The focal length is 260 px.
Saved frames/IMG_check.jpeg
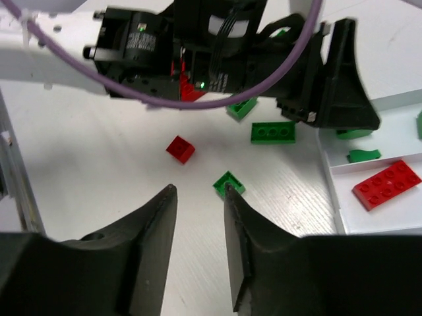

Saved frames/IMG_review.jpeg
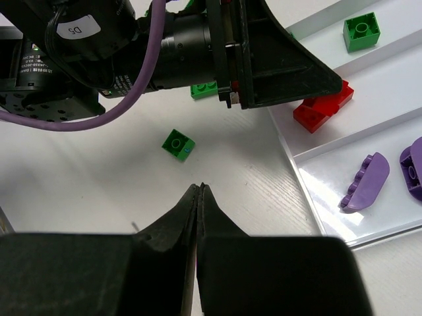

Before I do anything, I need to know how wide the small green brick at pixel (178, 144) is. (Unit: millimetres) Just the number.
39
